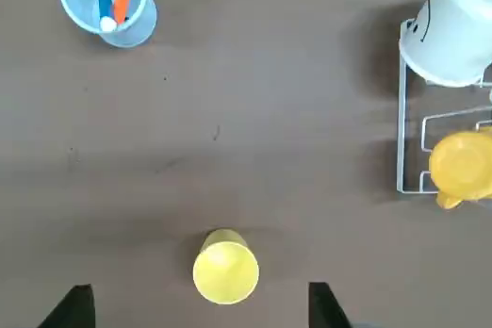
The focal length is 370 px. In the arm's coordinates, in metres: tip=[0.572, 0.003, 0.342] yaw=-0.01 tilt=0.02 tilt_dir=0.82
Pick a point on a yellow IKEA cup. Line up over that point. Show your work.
Yellow IKEA cup: at (225, 272)
Where the gripper would land: (215, 173)
Offset right in the image ~ 0.013 m
Offset up in the image ~ -0.118 m
Image right, in the arm's axes = (cos(yaw), sin(yaw)) = (cos(-0.01), sin(-0.01)) = (1.000, -0.010)
Image up, in the arm's axes = (-sin(yaw), cos(yaw)) = (0.010, 1.000)
Move = offset right * image right + offset up * image up = 0.013 * (1.000, -0.010) + (-0.118) * (0.010, 1.000) = (0.012, -0.118) m
Target = tip + move = (0.572, 0.003) + (0.012, -0.118) = (0.584, -0.115) m
Distance to move = sqrt(0.012**2 + (-0.118)**2) = 0.119 m
Lined up before the move (within 0.02 m)? 0.119 >= 0.02, so no
